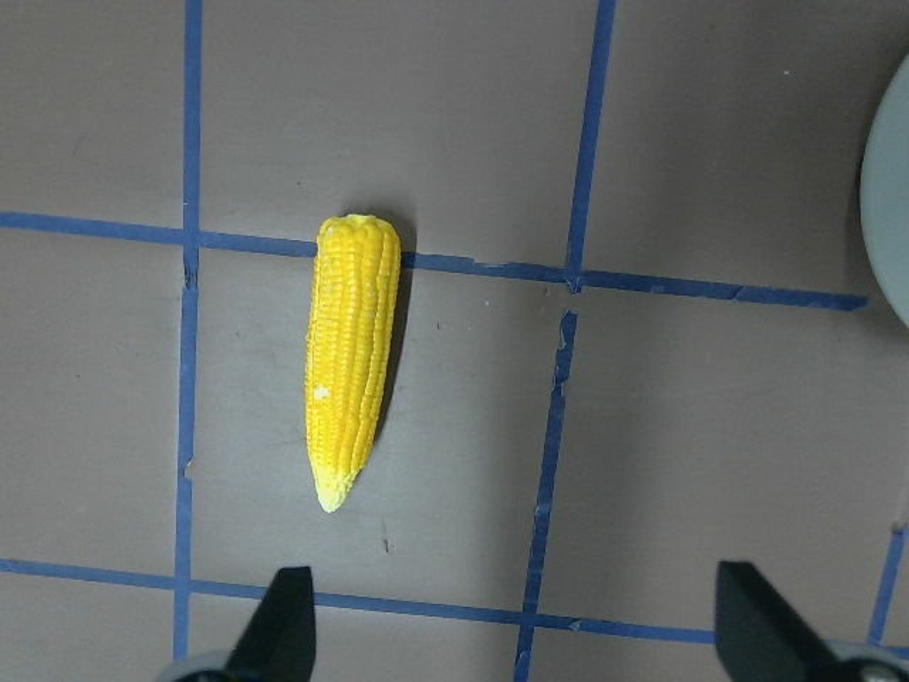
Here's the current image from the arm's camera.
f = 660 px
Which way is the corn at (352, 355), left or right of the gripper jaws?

left

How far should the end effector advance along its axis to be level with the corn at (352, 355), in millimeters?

235

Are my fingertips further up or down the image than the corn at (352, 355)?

down

